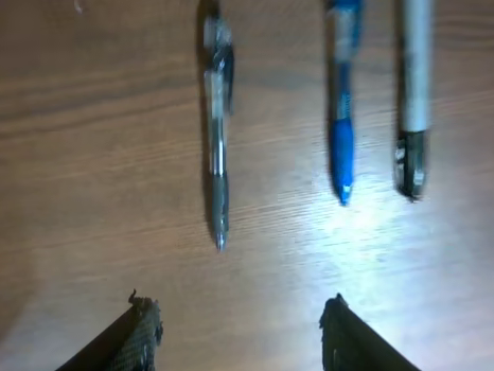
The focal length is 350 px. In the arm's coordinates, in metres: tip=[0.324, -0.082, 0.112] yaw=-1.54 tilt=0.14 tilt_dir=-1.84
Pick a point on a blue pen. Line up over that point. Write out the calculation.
Blue pen: at (341, 144)
Where the gripper would land: (214, 159)
Error right in the picture: about 0.073 m
Error up in the picture: about 0.007 m
Picture right, in the arm's axes = (cos(yaw), sin(yaw)) = (cos(-1.54), sin(-1.54)) = (0.031, -1.000)
Picture up, in the arm's axes = (-sin(yaw), cos(yaw)) = (1.000, 0.031)
Move = error right * picture right + error up * picture up = 0.073 * (0.031, -1.000) + 0.007 * (1.000, 0.031) = (0.009, -0.073) m
Goal = tip + move = (0.324, -0.082) + (0.009, -0.073) = (0.333, -0.155) m
Length of the move = sqrt(0.009^2 + (-0.073)^2) = 0.074 m
Lined up before the move (within 0.02 m)? 0.074 >= 0.02, so no
